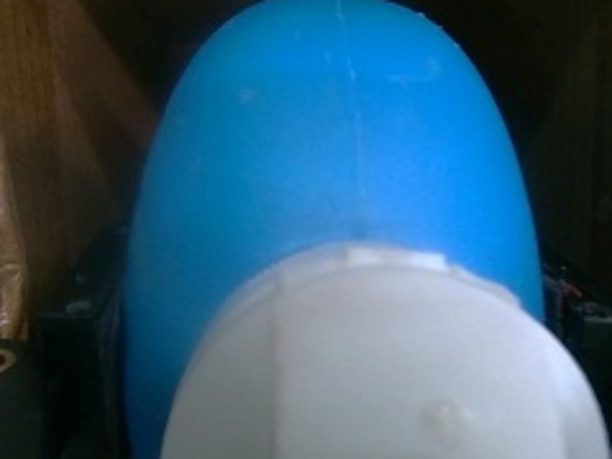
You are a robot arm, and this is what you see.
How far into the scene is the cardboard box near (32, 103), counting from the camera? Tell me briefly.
Depth: 7.8 centimetres.
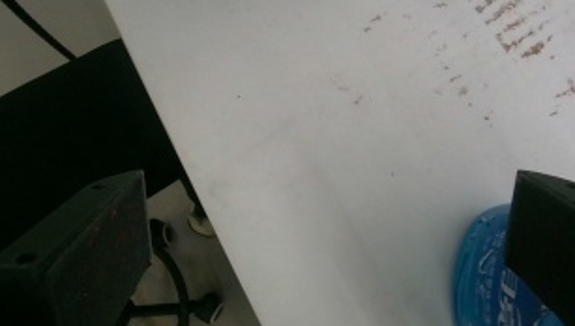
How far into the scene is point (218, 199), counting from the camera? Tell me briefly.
Depth: 26.6 centimetres.
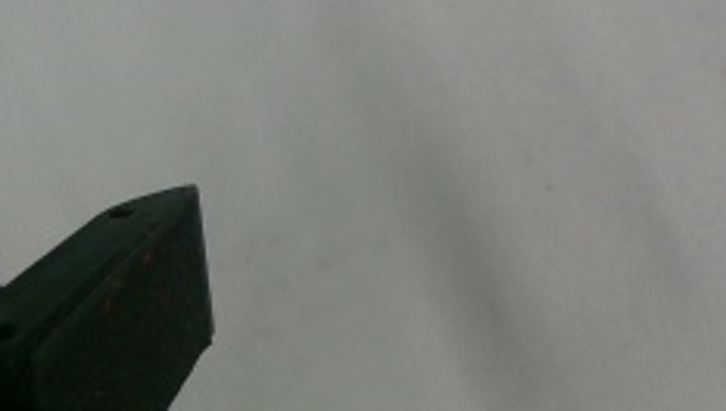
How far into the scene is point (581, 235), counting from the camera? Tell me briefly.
Depth: 15.5 centimetres.
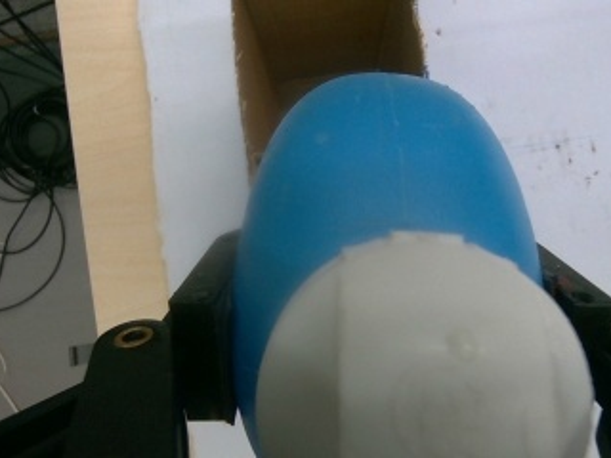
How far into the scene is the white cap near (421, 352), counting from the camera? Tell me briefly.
Depth: 5.1 centimetres.
